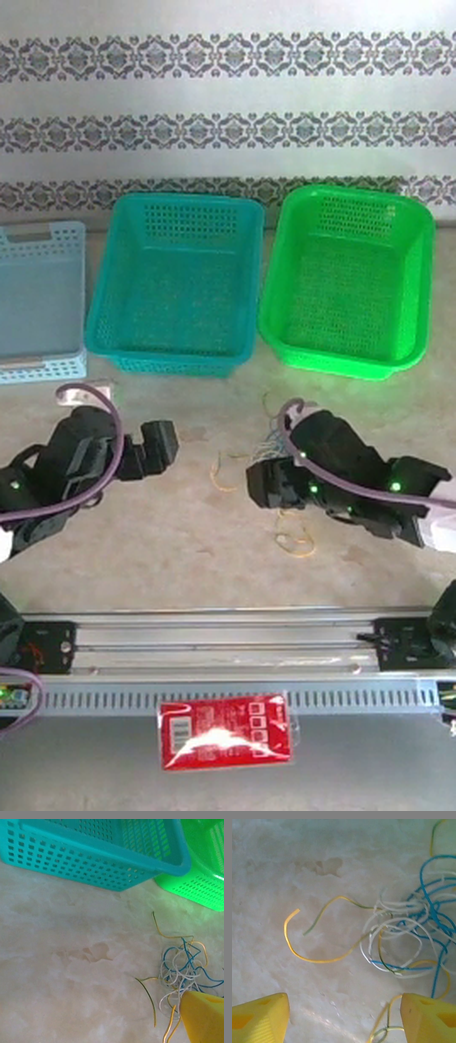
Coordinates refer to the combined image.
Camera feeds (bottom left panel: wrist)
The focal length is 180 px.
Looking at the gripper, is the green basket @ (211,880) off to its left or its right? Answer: Hmm, right.
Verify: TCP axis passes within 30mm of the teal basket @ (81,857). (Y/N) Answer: N
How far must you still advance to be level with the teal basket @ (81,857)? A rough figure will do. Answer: 15cm forward.
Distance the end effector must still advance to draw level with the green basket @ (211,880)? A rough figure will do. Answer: Looks like 23cm.
